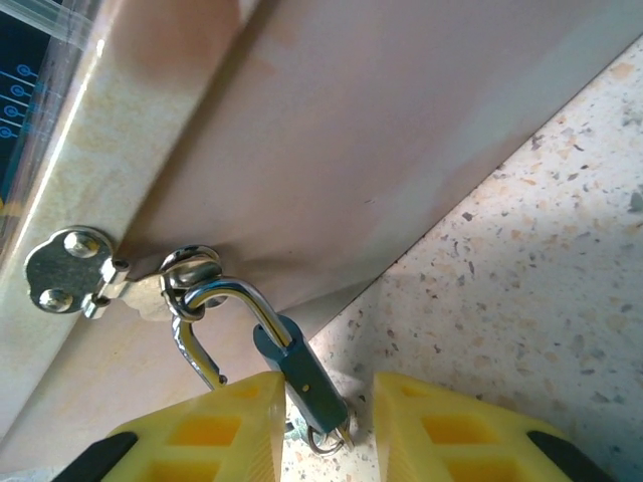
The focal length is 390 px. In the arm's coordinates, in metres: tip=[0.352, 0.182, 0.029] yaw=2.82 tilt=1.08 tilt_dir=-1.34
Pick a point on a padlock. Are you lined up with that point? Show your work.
Padlock: at (301, 378)
Where the gripper would land if lowered vertically: (328, 391)
Offset right in the image ≈ -0.004 m
Offset up in the image ≈ 0.003 m
Image right, in the arm's axes = (cos(yaw), sin(yaw)) = (cos(2.82), sin(2.82)) = (-0.949, 0.316)
Image up, in the arm's axes = (-sin(yaw), cos(yaw)) = (-0.316, -0.949)
Move = offset right × image right + offset up × image up = -0.004 × (-0.949, 0.316) + 0.003 × (-0.316, -0.949) = (0.003, -0.004) m
Target = tip + move = (0.352, 0.182) + (0.003, -0.004) = (0.355, 0.178) m
Distance to move = √(0.003² + (-0.004)²) = 0.005 m
Lined up (within 0.02 m)? 0.005 < 0.02, so yes
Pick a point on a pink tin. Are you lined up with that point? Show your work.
Pink tin: at (402, 121)
Where the gripper would land if lowered vertically: (328, 391)
Offset right in the image ≈ 0.038 m
Offset up in the image ≈ 0.048 m
Image right, in the arm's axes = (cos(yaw), sin(yaw)) = (cos(2.82), sin(2.82)) = (-0.949, 0.316)
Image up, in the arm's axes = (-sin(yaw), cos(yaw)) = (-0.316, -0.949)
Move = offset right × image right + offset up × image up = 0.038 × (-0.949, 0.316) + 0.048 × (-0.316, -0.949) = (-0.051, -0.034) m
Target = tip + move = (0.352, 0.182) + (-0.051, -0.034) = (0.301, 0.148) m
Distance to move = √((-0.051)² + (-0.034)²) = 0.061 m
Lined up (within 0.02 m)? 0.061 ≥ 0.02, so no
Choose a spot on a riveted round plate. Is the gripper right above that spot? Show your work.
Riveted round plate: at (65, 272)
Where the gripper would land if lowered vertically: (328, 391)
Offset right in the image ≈ -0.007 m
Offset up in the image ≈ 0.019 m
Image right, in the arm's axes = (cos(yaw), sin(yaw)) = (cos(2.82), sin(2.82)) = (-0.949, 0.316)
Image up, in the arm's axes = (-sin(yaw), cos(yaw)) = (-0.316, -0.949)
Move = offset right × image right + offset up × image up = -0.007 × (-0.949, 0.316) + 0.019 × (-0.316, -0.949) = (0.001, -0.020) m
Target = tip + move = (0.352, 0.182) + (0.001, -0.020) = (0.353, 0.162) m
Distance to move = √(0.001² + (-0.020)²) = 0.02002 m
Lined up (within 0.02 m)? 0.02002 ≥ 0.02, so no
